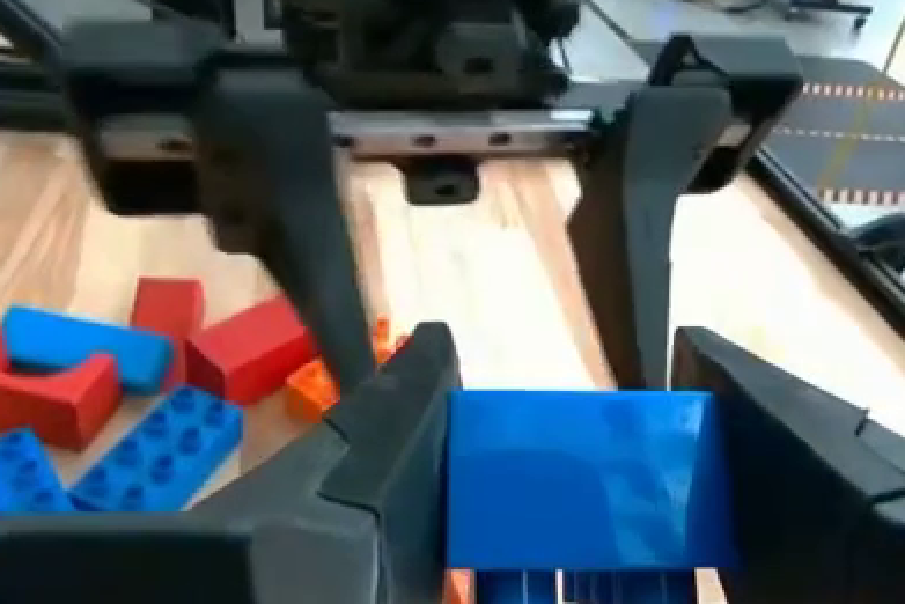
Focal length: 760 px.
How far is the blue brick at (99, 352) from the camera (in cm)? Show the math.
Actual size ≈ 7.4 cm
Edge pixels: (2, 331), (167, 368)
Size in pixels = √((167 − 2)² + (368 − 331)²) = 169 px
Distance from the camera = focal length × actual size / size in pixels = 760 × 7.4 / 169 = 33.3 cm
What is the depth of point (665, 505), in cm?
8.5
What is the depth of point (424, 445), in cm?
7.7
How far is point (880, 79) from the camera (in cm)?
388.7
